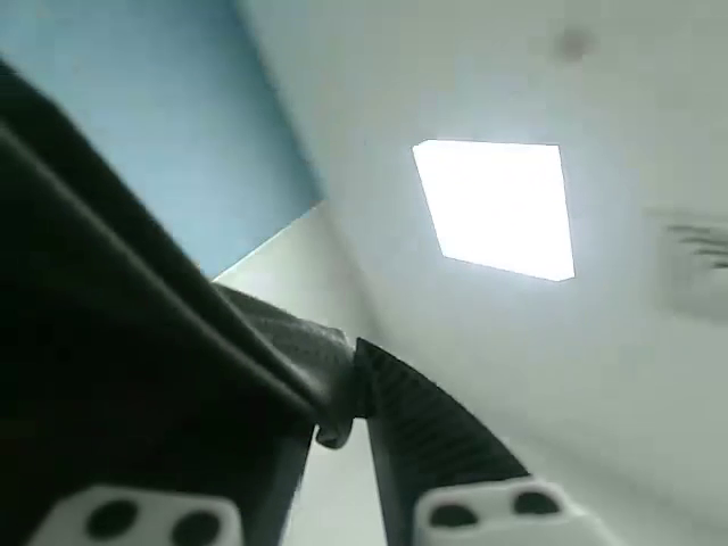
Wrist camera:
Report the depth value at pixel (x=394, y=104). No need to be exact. 1.90 m
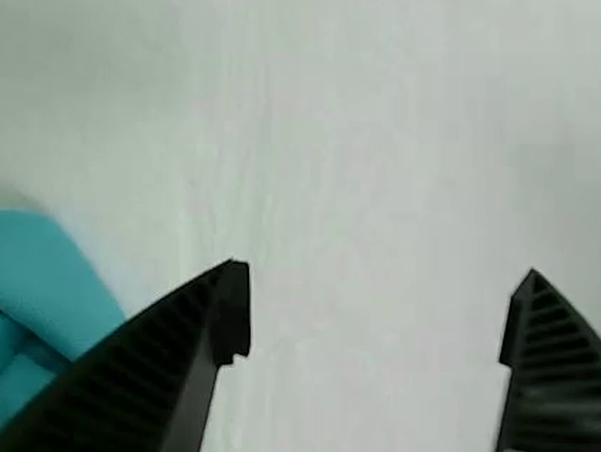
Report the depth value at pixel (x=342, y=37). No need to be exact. 0.23 m
